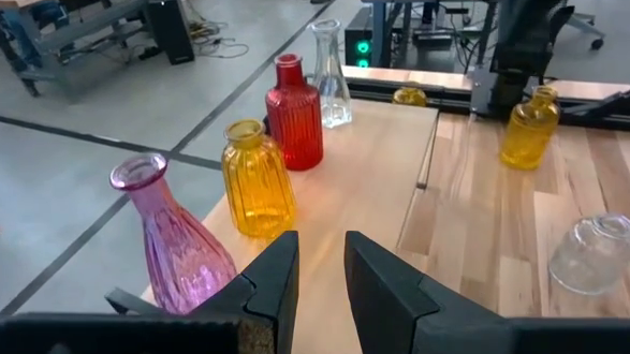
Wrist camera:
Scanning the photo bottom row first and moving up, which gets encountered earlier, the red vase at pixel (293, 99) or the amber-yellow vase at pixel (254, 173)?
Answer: The amber-yellow vase.
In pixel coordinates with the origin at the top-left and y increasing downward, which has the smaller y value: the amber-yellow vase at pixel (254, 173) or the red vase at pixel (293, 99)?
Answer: The red vase.
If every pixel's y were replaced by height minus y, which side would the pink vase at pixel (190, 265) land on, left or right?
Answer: Left.
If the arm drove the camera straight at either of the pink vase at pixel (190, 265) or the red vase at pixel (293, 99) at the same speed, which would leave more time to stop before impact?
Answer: The red vase.
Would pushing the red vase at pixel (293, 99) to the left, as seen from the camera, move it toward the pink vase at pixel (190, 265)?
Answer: Yes.
